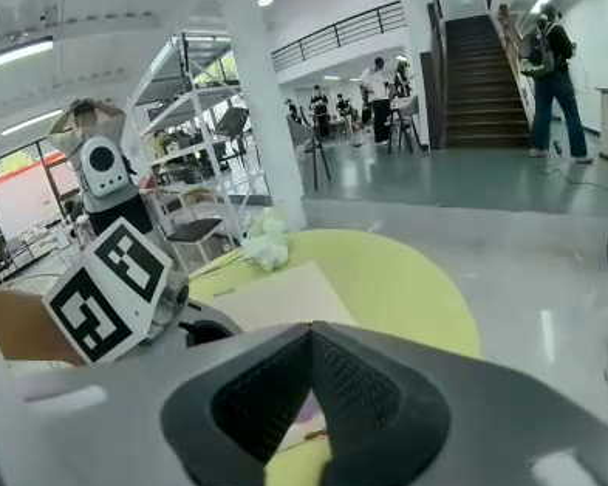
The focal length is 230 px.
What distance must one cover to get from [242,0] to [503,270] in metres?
2.754

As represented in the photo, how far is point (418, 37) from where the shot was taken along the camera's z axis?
6.899 feet

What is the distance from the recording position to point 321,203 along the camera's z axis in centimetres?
210.8

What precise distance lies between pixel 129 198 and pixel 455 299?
2260 mm

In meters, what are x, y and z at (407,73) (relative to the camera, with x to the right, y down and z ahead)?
(2.372, -3.793, 4.189)

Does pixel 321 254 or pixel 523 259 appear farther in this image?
pixel 523 259

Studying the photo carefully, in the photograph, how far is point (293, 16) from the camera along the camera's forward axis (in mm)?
5471

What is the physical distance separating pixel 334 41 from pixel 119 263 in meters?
8.211

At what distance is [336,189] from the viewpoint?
7.284 ft

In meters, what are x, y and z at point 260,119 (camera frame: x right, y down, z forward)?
(-0.378, -1.036, 1.800)

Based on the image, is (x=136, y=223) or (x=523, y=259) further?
(x=136, y=223)

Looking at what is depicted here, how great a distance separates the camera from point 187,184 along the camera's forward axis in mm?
2526

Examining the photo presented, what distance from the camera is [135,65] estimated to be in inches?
109.92

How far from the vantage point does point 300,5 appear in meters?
5.121

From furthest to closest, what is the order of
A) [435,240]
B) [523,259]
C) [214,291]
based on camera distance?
[435,240] > [523,259] > [214,291]

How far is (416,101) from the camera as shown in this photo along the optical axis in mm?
2592

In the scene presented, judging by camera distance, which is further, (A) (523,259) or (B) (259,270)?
(A) (523,259)

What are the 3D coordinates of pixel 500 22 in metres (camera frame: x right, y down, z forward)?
(3.707, -3.964, 2.353)

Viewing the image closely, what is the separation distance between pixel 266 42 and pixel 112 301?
224.3 cm

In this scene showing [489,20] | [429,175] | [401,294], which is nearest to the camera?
[401,294]

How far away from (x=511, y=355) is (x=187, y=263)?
8.127 ft

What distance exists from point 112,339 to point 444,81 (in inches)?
188.74

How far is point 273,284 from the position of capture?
391 mm
